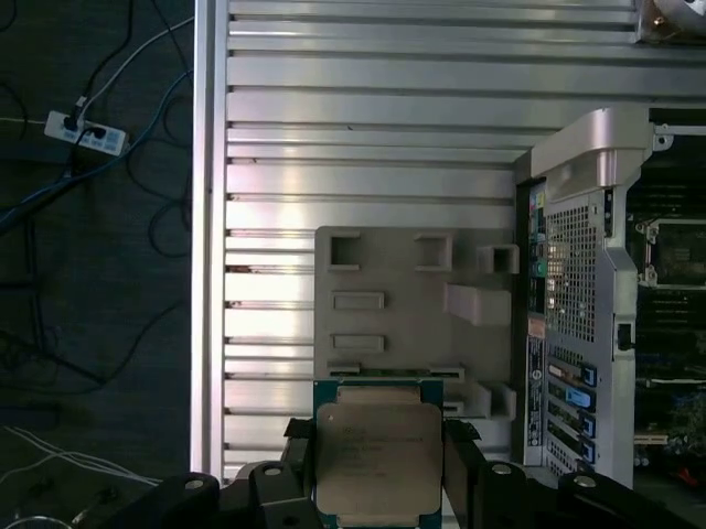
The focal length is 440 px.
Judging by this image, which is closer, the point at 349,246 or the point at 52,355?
the point at 349,246

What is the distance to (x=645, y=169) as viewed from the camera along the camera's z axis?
1.521ft

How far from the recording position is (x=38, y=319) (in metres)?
1.28

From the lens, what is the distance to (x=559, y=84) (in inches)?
18.94

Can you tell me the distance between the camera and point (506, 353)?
480mm

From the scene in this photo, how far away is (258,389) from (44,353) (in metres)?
1.13

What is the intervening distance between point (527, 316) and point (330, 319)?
8.38 inches

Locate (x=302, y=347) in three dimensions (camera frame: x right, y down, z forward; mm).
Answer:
(-55, 86, 484)

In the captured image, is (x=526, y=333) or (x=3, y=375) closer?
(x=526, y=333)

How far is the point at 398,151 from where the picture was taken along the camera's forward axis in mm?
482

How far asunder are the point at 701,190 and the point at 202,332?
0.56 meters

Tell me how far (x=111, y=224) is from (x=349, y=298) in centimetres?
110.8

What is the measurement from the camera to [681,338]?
46.9cm

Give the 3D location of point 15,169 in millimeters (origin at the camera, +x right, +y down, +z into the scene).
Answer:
(-984, -294, 1259)

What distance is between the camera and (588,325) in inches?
13.80

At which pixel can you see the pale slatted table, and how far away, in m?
(386, 110), 0.482 m

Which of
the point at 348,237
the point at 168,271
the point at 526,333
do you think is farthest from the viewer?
the point at 168,271

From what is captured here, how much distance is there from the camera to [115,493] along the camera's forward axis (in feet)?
4.36

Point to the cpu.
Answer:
(377, 456)
